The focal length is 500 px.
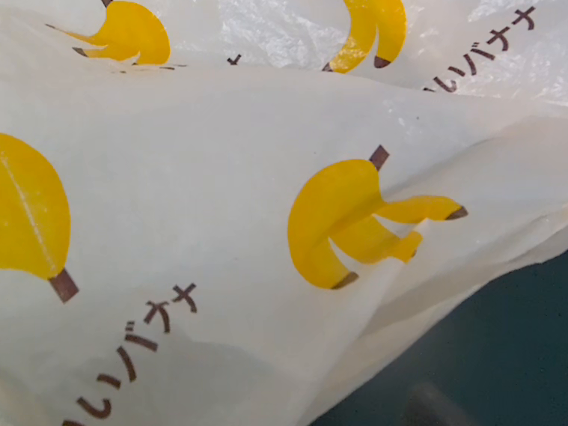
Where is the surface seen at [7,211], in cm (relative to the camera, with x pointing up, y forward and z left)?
(-0.1, 14.0, 8.4)

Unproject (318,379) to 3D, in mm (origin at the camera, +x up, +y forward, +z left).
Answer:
(-44, 162, -7)

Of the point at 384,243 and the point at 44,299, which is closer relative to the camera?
the point at 44,299

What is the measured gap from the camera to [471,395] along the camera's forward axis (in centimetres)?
19.9

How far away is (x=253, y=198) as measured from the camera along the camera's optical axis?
175mm

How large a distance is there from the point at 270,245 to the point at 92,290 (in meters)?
0.059

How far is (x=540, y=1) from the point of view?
221 mm

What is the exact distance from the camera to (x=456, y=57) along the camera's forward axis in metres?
0.223

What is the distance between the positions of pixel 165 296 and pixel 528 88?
15.9 centimetres

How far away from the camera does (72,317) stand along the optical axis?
139 mm

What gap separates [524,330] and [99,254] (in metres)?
0.153

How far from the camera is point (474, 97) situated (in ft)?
0.675

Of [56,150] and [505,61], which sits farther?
[505,61]

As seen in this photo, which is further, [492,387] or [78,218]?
[492,387]

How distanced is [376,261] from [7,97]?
5.45 inches

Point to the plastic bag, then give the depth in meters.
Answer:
(34,86), 0.170 meters

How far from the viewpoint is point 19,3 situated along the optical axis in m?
0.222

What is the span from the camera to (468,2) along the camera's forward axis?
8.84 inches
